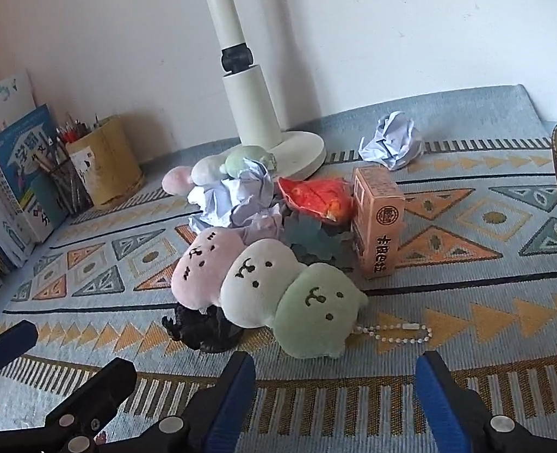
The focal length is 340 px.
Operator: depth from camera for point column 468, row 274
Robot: 178mm
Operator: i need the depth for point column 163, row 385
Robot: 179mm
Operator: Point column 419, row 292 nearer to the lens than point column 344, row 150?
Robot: yes
